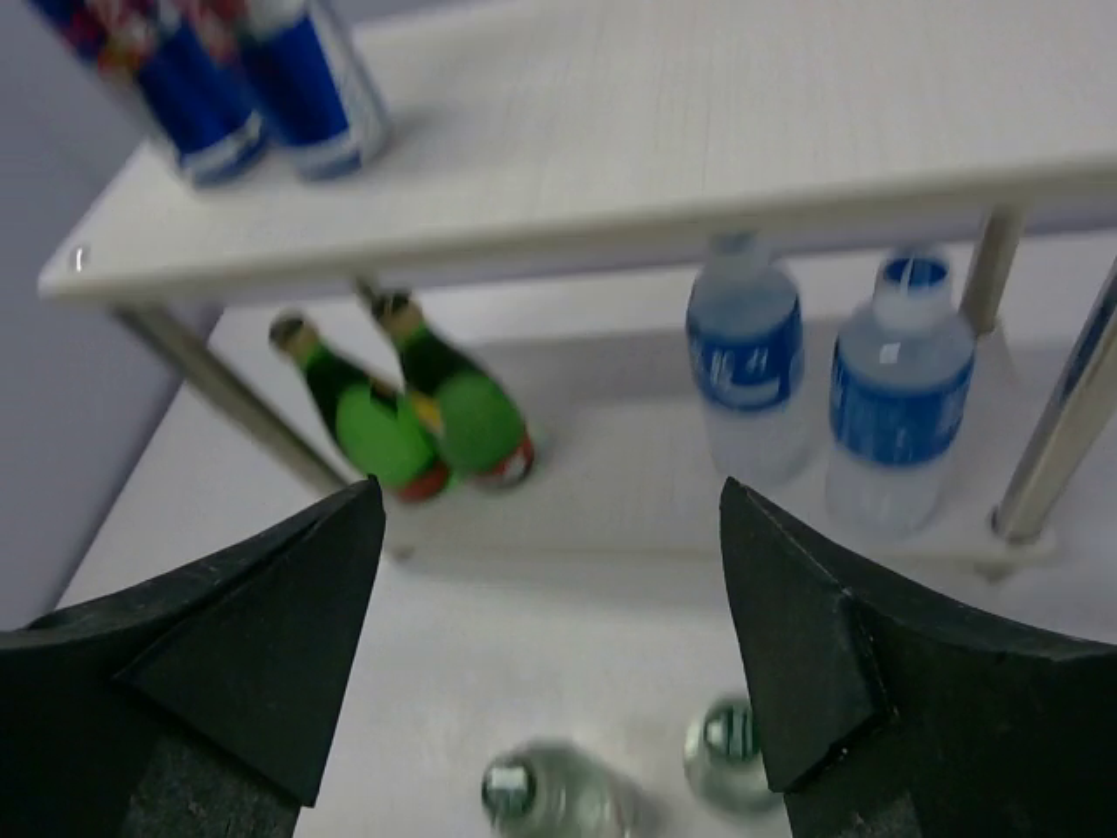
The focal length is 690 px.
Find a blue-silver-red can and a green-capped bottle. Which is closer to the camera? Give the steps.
Blue-silver-red can: pixel (168, 65), depth ≈ 29.0 cm
Green-capped bottle: pixel (374, 426), depth ≈ 47.6 cm
Comparison: 29.0 < 47.6
Closer: blue-silver-red can
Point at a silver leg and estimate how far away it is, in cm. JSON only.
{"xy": [168, 339], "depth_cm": 37.3}
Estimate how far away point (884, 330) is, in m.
0.302
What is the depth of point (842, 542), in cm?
44.0
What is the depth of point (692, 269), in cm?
69.9
